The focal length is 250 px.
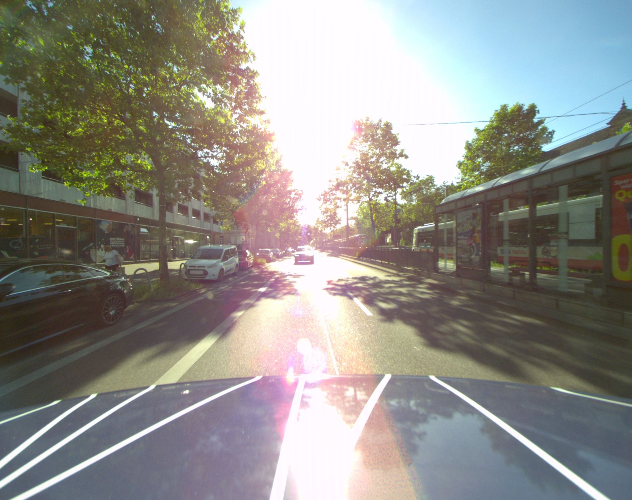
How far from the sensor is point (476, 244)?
7535mm

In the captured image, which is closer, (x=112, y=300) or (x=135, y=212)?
(x=112, y=300)

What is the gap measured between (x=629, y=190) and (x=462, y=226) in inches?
160

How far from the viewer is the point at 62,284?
15.9 feet

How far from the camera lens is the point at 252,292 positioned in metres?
9.55

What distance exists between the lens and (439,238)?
984 cm

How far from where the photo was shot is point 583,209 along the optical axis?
1125cm

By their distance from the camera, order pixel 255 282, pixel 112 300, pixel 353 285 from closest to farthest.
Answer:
pixel 112 300 < pixel 353 285 < pixel 255 282

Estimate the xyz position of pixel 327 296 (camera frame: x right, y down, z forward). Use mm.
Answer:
(364, 1577, 8656)

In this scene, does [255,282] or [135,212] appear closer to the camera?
[255,282]

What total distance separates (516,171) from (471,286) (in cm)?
1835

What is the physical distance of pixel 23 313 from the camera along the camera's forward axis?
3.39m

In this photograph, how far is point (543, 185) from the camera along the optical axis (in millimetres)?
5464

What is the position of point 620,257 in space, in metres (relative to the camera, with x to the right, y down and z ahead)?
(4.82, 0.11, 4.23)

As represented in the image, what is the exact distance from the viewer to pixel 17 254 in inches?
444

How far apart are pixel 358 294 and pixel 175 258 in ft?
74.0

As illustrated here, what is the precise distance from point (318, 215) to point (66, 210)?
48.3 metres

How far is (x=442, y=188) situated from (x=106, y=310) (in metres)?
59.8

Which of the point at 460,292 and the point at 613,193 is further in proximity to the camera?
the point at 460,292

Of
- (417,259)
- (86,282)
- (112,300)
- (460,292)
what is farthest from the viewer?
(417,259)

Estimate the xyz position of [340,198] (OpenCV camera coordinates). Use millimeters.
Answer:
(2051, -4398, 21378)

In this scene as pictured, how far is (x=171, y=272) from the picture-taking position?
15.7 metres

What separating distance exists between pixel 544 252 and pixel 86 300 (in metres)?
17.6
